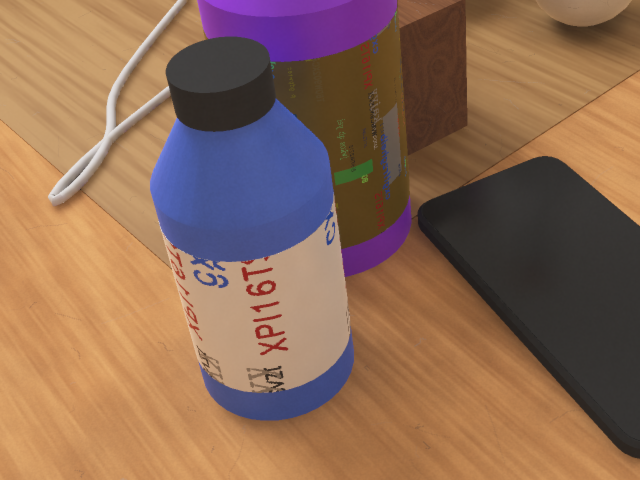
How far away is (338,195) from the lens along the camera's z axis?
0.372 metres

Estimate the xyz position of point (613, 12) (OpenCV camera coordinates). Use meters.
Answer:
(0.145, -0.112, 0.498)

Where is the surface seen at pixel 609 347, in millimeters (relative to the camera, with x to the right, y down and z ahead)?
(100, 37, 348)

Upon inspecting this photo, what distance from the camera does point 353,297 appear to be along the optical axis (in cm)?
39.1

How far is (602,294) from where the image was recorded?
367 millimetres

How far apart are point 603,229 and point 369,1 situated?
135 mm

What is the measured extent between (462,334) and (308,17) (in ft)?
0.423

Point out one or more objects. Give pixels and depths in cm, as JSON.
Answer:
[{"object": "bottle", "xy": [252, 235], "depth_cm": 29.4}]

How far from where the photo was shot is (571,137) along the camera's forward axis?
45.3 centimetres

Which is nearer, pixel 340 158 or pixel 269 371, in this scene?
pixel 269 371

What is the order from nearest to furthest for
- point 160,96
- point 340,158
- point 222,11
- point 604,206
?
point 222,11
point 340,158
point 604,206
point 160,96

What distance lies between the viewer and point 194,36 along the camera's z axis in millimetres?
557

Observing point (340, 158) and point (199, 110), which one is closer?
point (199, 110)

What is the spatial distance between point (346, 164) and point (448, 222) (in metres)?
0.062

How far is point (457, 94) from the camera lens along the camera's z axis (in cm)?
45.2

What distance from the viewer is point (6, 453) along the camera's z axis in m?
0.352

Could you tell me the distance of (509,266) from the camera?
38.3 centimetres

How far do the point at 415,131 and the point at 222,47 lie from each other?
0.170 metres
